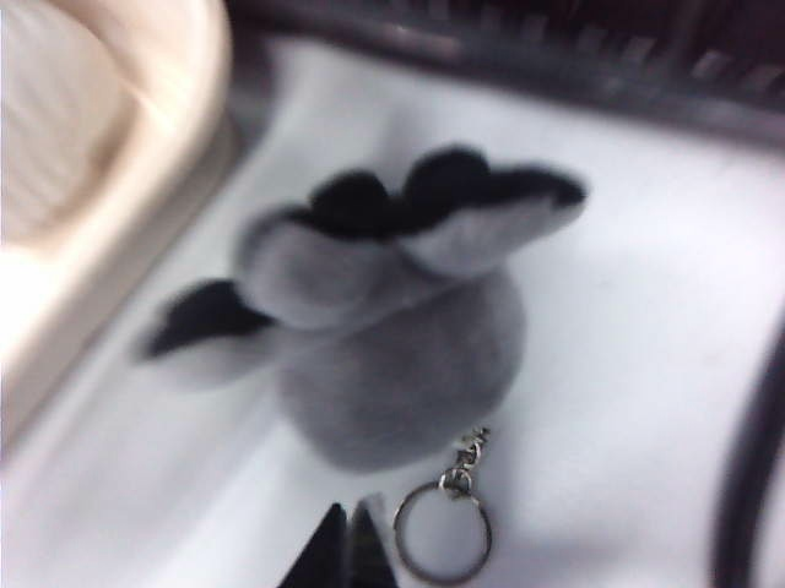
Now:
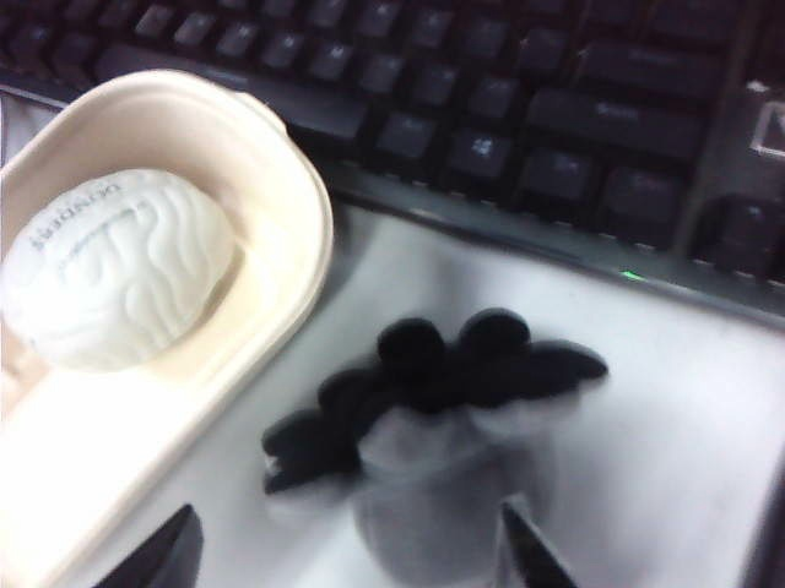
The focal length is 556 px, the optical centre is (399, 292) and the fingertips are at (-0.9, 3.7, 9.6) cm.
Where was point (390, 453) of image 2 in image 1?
[292, 293]
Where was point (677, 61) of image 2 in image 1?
out of view
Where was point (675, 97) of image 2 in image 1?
out of view
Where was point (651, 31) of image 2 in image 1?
out of view
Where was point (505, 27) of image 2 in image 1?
out of view
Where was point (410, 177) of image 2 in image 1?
out of view
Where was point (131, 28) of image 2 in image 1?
out of view
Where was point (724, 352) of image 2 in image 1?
[725, 188]
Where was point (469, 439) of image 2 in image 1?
[403, 279]
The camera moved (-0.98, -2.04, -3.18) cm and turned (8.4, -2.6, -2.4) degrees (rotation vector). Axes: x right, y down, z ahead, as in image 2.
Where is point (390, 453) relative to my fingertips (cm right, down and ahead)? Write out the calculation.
In image 1: (292, 293)
Lens distortion: small
Corrected for the turn = (292, 293) rotated by (-8.4, 2.6, 2.4) degrees = (315, 371)
Disparity in y = 371 - 453 = -82 px
Pixels from centre = 371 - 292 = 79 px
Depth = (focal length * move down - pixels from centre * move ahead) / disparity = (556 * (-2.04) - 79 * (-3.18)) / (-82) = (-1134.24 - (-251.22)) / (-82) = -883.02 / (-82) = 10.8 cm
Right of the camera = (x - centre x) * depth / focal length = (390 - 399) * 10.8 / 556 = -0.2 cm
Down from the camera = (y - centre y) * depth / focal length = (453 - 292) * 10.8 / 556 = 3.1 cm
Offset = (right, down, depth) - fingertips = (-0.2, 3.1, 10.8) - (-0.9, 3.7, 9.6) = (0.7, -0.6, 1.2) cm
Would the fingertips close on that exact spot? maybe
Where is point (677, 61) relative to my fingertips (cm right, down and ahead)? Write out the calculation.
In image 1: out of view, so can't triangulate
Depth ≈ 15.9 cm
Right of the camera = (x - centre x) * depth / focal length = (677 - 399) * 15.9 / 556 = 7.9 cm
Down from the camera = (y - centre y) * depth / focal length = (61 - 292) * 15.9 / 556 = -6.6 cm
Offset = (right, down, depth) - fingertips = (7.9, -6.6, 15.9) - (-0.9, 3.7, 9.6) = (8.8, -10.3, 6.3) cm
Would the fingertips close on that exact spot? no
